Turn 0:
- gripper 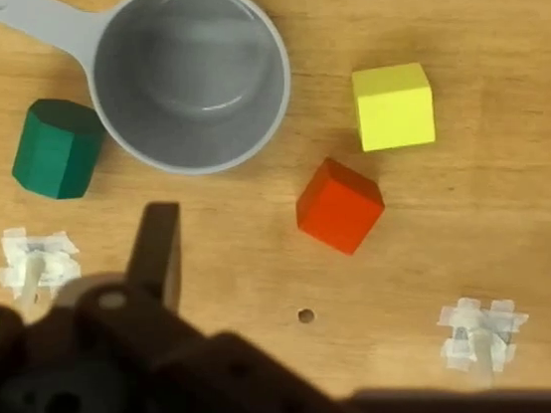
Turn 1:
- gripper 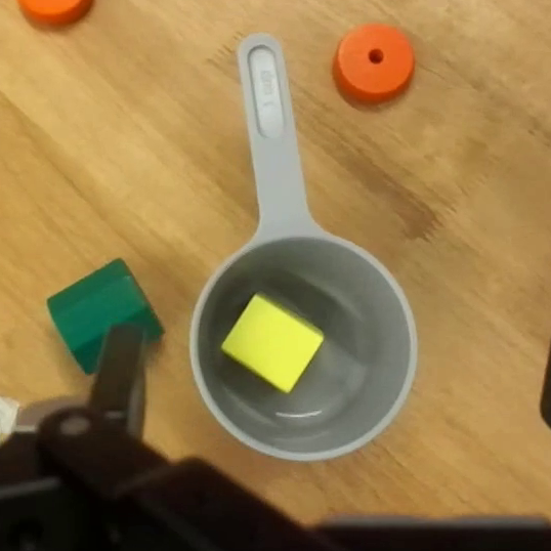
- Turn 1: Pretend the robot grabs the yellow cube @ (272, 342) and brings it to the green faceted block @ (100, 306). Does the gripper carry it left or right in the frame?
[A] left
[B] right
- A
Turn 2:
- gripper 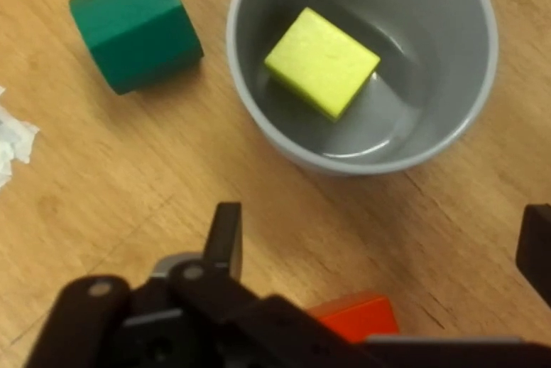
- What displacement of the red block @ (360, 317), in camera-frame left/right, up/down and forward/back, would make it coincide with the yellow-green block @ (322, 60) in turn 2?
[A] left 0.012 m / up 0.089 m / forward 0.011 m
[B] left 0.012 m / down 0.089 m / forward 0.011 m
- A
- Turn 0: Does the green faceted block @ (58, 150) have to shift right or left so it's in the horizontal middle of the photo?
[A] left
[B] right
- B
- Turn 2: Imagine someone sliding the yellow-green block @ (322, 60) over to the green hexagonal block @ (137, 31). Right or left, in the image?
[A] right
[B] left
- B
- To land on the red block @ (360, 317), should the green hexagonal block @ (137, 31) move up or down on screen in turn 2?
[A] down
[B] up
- A
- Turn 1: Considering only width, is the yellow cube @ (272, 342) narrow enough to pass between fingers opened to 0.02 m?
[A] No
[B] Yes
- A
